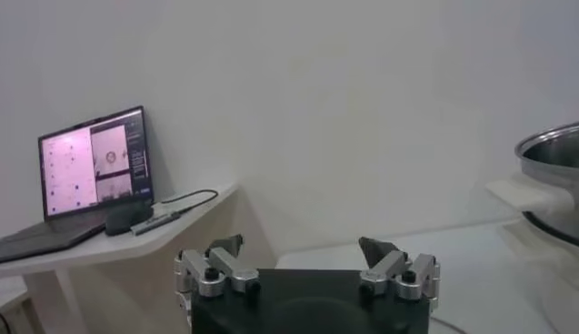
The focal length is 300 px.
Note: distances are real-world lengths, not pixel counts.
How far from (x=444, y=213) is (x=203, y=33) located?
2.275 ft

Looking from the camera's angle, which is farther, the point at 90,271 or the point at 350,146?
the point at 90,271

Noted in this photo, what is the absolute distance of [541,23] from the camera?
54.6 cm

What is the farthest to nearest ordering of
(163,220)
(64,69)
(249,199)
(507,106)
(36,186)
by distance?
(36,186), (64,69), (249,199), (507,106), (163,220)

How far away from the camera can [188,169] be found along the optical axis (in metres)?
0.791

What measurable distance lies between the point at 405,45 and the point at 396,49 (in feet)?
0.061

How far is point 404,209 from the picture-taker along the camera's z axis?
2.194 feet

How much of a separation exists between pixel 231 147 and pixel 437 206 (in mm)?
499

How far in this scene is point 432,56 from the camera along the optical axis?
0.603 meters

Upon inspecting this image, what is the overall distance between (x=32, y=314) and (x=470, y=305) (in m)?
1.301

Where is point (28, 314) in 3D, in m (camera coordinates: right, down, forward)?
(-0.875, 0.493, 0.997)

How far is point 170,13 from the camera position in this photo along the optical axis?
72.9 cm

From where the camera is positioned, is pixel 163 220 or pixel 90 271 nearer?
pixel 163 220

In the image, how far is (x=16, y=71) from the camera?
0.880m

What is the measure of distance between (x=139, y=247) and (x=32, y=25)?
824mm

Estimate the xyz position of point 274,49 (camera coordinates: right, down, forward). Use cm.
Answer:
(-3.5, -26.7, 68.1)

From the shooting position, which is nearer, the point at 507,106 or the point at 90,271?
the point at 507,106

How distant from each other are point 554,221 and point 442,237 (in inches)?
13.50

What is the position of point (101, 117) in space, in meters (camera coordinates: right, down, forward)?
(-0.521, -0.136, 0.823)

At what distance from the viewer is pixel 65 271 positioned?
0.965 meters

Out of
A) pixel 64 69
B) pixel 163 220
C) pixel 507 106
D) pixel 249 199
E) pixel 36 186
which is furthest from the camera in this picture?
pixel 36 186

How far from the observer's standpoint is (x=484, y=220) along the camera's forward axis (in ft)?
2.065

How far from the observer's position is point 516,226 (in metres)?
0.355
